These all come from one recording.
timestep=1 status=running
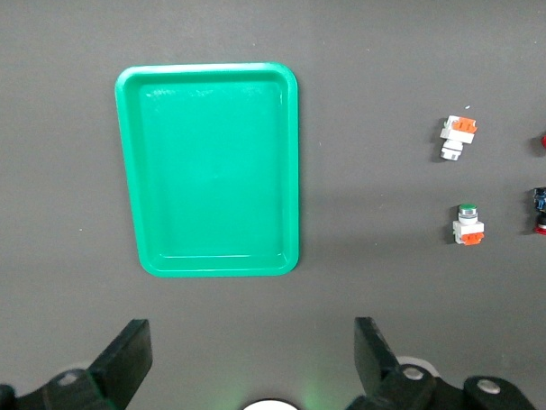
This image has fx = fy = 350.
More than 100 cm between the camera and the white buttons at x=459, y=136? No.
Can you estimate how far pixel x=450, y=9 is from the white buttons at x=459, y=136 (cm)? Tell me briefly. ~18.1 cm
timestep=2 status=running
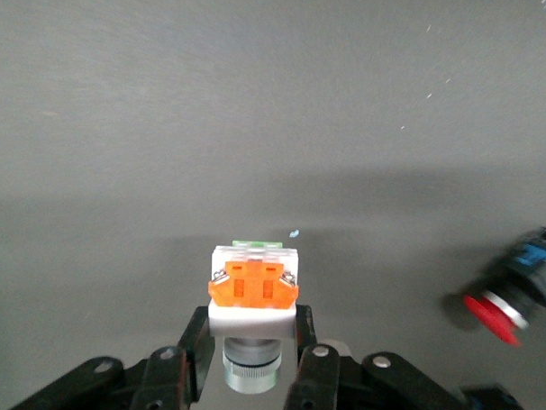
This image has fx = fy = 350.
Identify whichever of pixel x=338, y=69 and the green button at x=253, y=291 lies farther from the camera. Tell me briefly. Looks like pixel x=338, y=69.
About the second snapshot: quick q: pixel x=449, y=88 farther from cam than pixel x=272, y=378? Yes.
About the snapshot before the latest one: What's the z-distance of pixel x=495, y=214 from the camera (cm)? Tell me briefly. That's 57.9 cm.
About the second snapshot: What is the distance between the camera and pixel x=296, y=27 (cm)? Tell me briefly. Looks like 21.5 cm.
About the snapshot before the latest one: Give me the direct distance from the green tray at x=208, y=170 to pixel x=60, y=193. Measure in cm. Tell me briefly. Estimated: 25.2 cm.
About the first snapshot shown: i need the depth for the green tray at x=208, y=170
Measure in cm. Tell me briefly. It's roughly 56.3 cm from the lens.
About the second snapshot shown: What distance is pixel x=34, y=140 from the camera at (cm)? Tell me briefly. I'd estimate 23.0 cm.
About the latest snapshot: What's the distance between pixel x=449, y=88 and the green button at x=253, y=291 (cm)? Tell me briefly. About 18.0 cm apart.
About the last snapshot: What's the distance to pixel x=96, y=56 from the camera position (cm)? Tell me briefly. The camera is 21.9 cm from pixel x=96, y=56.
